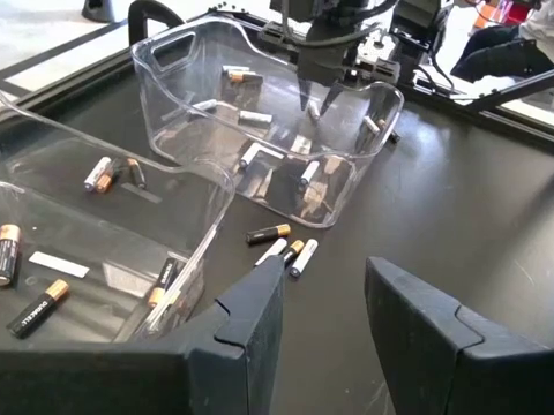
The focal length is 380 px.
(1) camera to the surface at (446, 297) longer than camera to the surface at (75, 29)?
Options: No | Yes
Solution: No
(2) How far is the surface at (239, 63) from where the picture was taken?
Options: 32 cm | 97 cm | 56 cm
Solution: 56 cm
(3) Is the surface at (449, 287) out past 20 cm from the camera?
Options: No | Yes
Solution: Yes
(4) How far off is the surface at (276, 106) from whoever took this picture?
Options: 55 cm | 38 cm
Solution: 55 cm
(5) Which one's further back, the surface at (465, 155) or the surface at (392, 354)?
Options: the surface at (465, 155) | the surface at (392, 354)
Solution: the surface at (465, 155)
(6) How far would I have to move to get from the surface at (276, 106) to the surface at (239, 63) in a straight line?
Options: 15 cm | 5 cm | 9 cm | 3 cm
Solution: 9 cm
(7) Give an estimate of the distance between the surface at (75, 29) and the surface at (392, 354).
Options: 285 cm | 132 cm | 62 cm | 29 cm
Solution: 285 cm
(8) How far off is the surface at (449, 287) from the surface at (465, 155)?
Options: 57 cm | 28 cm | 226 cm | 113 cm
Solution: 28 cm
